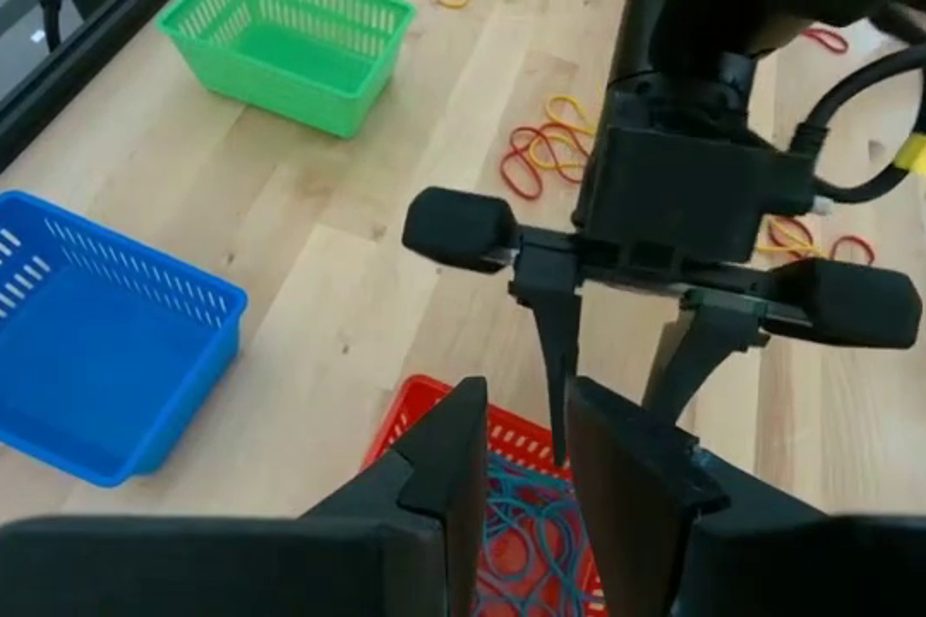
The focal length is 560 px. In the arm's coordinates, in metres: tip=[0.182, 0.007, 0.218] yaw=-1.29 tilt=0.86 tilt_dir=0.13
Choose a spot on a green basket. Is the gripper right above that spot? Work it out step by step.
Green basket: pixel (295, 57)
Spot straight below the gripper: (422, 541)
Error right in the picture ≈ -0.122 m
Error up in the picture ≈ 0.364 m
Picture right, in the arm's axes = (cos(yaw), sin(yaw)) = (cos(-1.29), sin(-1.29)) = (0.277, -0.961)
Picture up, in the arm's axes = (-sin(yaw), cos(yaw)) = (0.961, 0.277)
Move = error right · picture right + error up · picture up = -0.122 · (0.277, -0.961) + 0.364 · (0.961, 0.277) = (0.316, 0.218) m
Target = tip + move = (0.182, 0.007) + (0.316, 0.218) = (0.498, 0.225) m
Length of the move = √(0.316² + 0.218²) = 0.384 m
Lined up (within 0.02 m)? 0.384 ≥ 0.02, so no
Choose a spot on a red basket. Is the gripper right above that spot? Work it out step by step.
Red basket: pixel (517, 436)
Spot straight below the gripper: (422, 541)
Error right in the picture ≈ 0.046 m
Error up in the picture ≈ 0.050 m
Picture right, in the arm's axes = (cos(yaw), sin(yaw)) = (cos(-1.29), sin(-1.29)) = (0.277, -0.961)
Picture up, in the arm's axes = (-sin(yaw), cos(yaw)) = (0.961, 0.277)
Move = error right · picture right + error up · picture up = 0.046 · (0.277, -0.961) + 0.050 · (0.961, 0.277) = (0.061, -0.030) m
Target = tip + move = (0.182, 0.007) + (0.061, -0.030) = (0.243, -0.023) m
Length of the move = √(0.061² + (-0.030)²) = 0.068 m
Lined up (within 0.02 m)? 0.068 ≥ 0.02, so no
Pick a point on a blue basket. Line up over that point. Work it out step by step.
Blue basket: pixel (79, 328)
Spot straight below the gripper: (422, 541)
Error right in the picture ≈ -0.211 m
Error up in the picture ≈ 0.114 m
Picture right, in the arm's axes = (cos(yaw), sin(yaw)) = (cos(-1.29), sin(-1.29)) = (0.277, -0.961)
Picture up, in the arm's axes = (-sin(yaw), cos(yaw)) = (0.961, 0.277)
Move = error right · picture right + error up · picture up = -0.211 · (0.277, -0.961) + 0.114 · (0.961, 0.277) = (0.051, 0.234) m
Target = tip + move = (0.182, 0.007) + (0.051, 0.234) = (0.233, 0.241) m
Length of the move = √(0.051² + 0.234²) = 0.239 m
Already lined up (within 0.02 m)? 0.239 ≥ 0.02, so no
